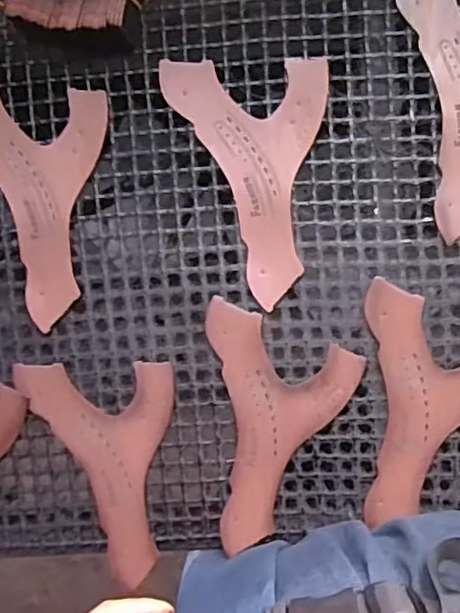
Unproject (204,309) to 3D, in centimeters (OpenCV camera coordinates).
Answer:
(-2.0, 0.2, 54.2)

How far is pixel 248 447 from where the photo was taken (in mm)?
544

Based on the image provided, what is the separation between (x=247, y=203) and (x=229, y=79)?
0.351 feet

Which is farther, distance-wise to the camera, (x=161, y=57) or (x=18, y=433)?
(x=18, y=433)

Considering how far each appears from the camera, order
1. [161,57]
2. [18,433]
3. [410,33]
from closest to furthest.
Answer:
1. [410,33]
2. [161,57]
3. [18,433]

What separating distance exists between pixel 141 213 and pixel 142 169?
0.127 feet

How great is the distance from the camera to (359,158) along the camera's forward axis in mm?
497

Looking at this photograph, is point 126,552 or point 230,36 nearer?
point 230,36

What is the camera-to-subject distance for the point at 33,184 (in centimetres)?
55.4

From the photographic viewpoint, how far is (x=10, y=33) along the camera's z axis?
0.55 m

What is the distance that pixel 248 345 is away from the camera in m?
0.53

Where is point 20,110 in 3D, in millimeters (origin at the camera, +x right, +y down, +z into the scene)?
(-179, -171, 553)

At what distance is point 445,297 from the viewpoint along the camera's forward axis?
497 mm

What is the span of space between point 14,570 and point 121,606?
1153 millimetres

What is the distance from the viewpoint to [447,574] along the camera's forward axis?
375 mm

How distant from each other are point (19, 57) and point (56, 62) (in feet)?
0.11

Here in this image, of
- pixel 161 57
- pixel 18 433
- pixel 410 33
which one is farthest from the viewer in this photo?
pixel 18 433

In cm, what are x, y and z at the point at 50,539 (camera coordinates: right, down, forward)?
(-16.1, 21.5, 59.7)

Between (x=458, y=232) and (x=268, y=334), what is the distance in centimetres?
18.5

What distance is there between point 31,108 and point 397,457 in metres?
0.44

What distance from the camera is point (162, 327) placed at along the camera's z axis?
55.4 cm

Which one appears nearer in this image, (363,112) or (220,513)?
(363,112)

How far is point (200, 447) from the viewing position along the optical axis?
554 mm
